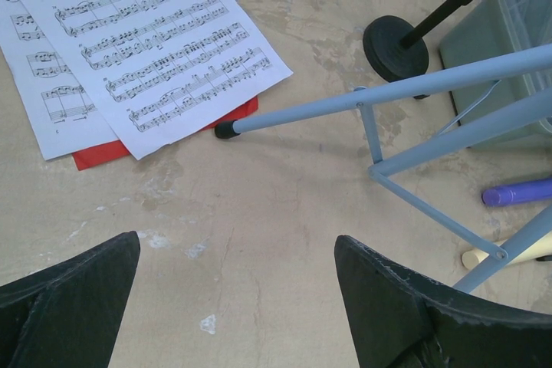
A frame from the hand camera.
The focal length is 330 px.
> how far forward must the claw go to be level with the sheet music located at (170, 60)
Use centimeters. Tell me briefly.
About 25.7 cm along the axis.
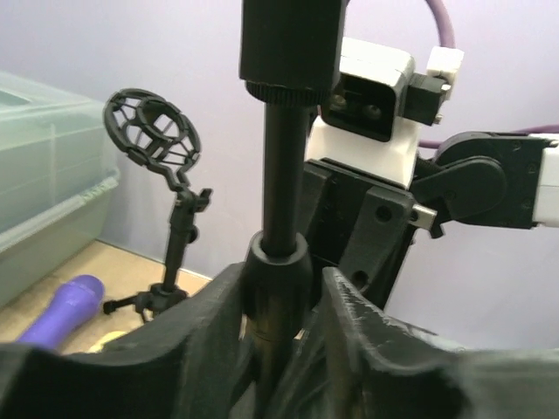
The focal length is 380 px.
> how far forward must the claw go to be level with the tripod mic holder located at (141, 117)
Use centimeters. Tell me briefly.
About 21.1 cm along the axis.
